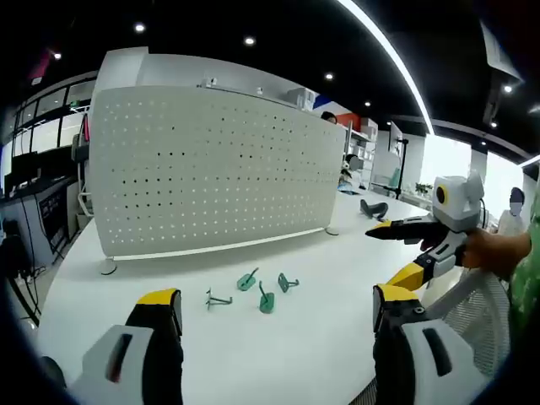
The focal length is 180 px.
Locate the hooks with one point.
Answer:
[267,303]

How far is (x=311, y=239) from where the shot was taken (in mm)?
550

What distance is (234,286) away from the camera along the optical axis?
309mm

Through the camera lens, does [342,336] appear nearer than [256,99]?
Yes

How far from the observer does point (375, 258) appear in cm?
45.5

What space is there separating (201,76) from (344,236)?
9.594 ft

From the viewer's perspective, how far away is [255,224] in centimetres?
46.1

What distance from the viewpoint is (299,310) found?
0.882 feet

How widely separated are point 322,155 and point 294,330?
0.47 m

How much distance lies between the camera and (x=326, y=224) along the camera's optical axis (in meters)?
0.64

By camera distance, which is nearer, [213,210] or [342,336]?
[342,336]

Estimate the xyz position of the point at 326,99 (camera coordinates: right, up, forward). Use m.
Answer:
(1.192, 2.493, 3.479)

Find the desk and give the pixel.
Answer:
(321, 354)

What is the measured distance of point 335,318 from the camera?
0.25 metres

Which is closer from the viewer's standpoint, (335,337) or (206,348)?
(206,348)

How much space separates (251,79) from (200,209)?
10.094 feet

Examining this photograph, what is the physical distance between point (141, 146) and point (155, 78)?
8.894 ft

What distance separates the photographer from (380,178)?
373.0 centimetres

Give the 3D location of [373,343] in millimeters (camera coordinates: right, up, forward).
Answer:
(156, -217, 186)
